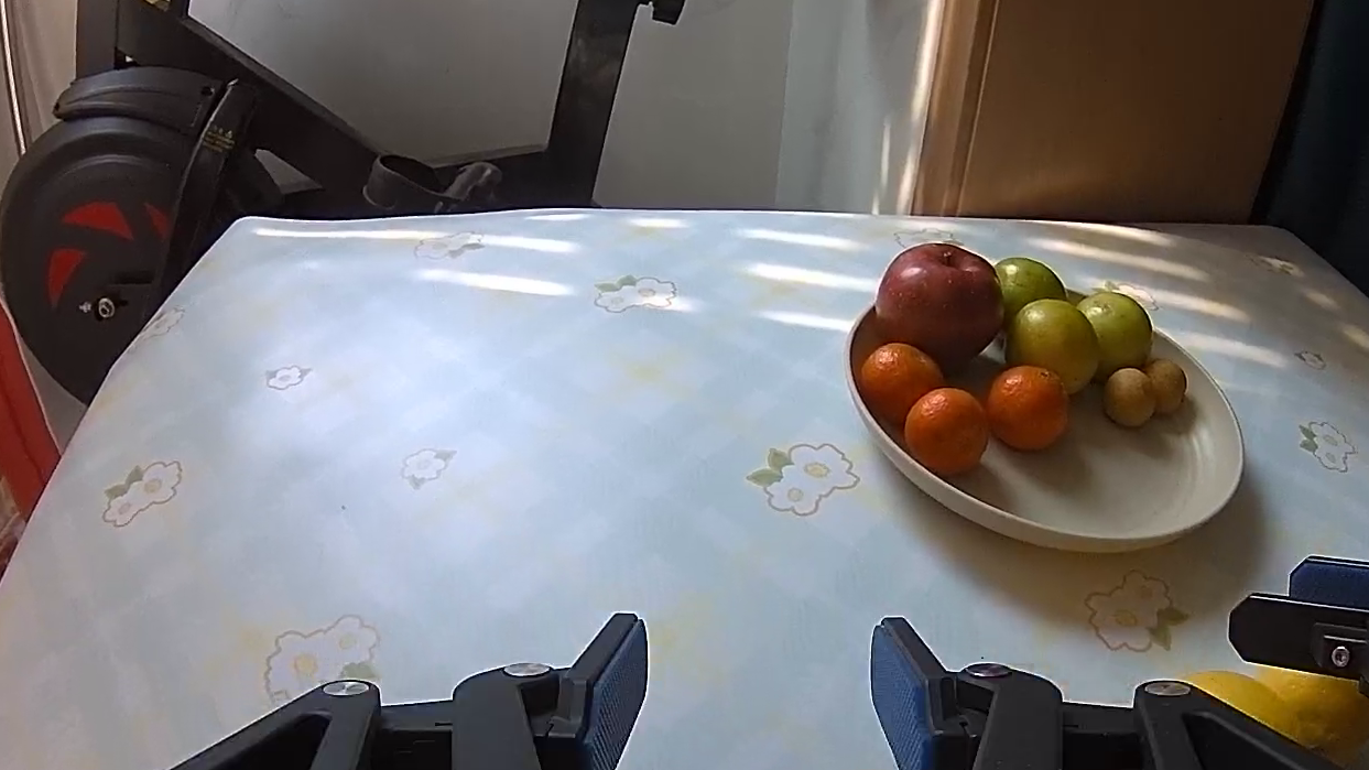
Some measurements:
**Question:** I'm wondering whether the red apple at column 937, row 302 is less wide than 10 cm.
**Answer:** yes

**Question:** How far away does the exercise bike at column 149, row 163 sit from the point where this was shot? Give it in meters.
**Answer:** The depth is 0.701 m.

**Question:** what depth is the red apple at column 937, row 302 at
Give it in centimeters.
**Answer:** About 36.0 cm from the camera.

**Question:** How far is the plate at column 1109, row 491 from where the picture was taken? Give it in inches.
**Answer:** 13.5 in.

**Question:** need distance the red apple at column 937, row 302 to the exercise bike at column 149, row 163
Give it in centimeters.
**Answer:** It's about 87.1 cm.

